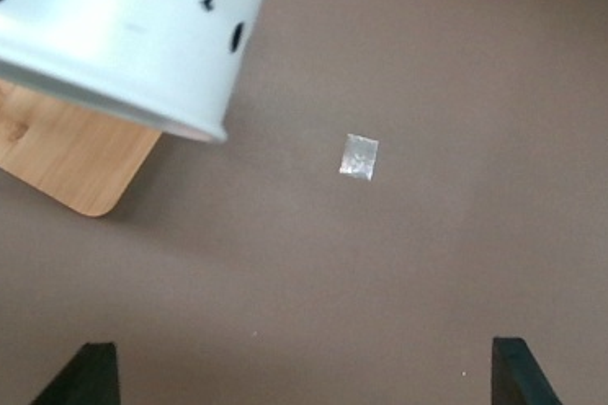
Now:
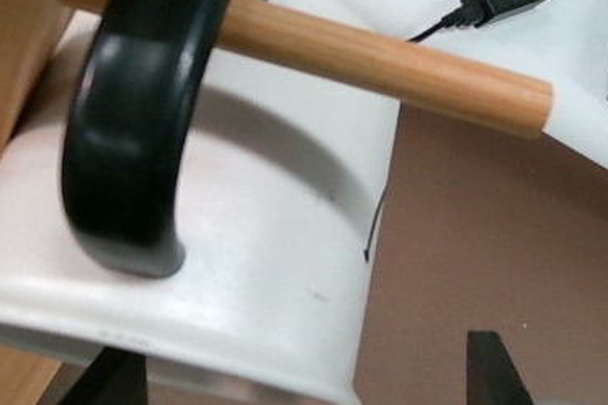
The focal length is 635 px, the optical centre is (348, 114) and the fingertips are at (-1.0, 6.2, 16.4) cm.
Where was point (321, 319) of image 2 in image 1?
[137, 46]
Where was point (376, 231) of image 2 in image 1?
out of view
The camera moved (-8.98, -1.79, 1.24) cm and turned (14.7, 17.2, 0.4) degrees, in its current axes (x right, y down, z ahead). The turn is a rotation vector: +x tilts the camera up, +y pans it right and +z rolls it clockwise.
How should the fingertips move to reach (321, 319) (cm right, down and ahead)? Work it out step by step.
Match in image 1: (137, 46)
Lens distortion: small
With the camera's turn undone = (137, 46) rotated by (-14.7, -17.2, -0.4) degrees = (-109, 216)
Parallax in x = -109 - 321 = -430 px
Pixels from centre = -109 - 348 = -457 px
Depth = (focal length * move right - pixels from centre * move ahead) / parallax = (635 * (-8.98) - (-457) * 1.24) / (-430) = (-5702.3 - (-566.68)) / (-430) = -5135.62 / (-430) = 11.9 cm
Right of the camera = (x - centre x) * depth / focal length = (321 - 348) * 11.9 / 635 = -0.5 cm
Down from the camera = (y - centre y) * depth / focal length = (319 - 114) * 11.9 / 635 = 3.8 cm
Offset = (right, down, depth) - fingertips = (-0.5, 3.8, 11.9) - (-1.0, 6.2, 16.4) = (0.5, -2.4, -4.5) cm
Between the fingers? no
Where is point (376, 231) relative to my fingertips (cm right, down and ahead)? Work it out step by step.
Match in image 1: out of view, so can't triangulate
Depth: about 14.7 cm
Right of the camera = (x - centre x) * depth / focal length = (376 - 348) * 14.7 / 635 = 0.6 cm
Down from the camera = (y - centre y) * depth / focal length = (231 - 114) * 14.7 / 635 = 2.7 cm
Offset = (right, down, depth) - fingertips = (0.6, 2.7, 14.7) - (-1.0, 6.2, 16.4) = (1.6, -3.5, -1.7) cm
Between the fingers? no
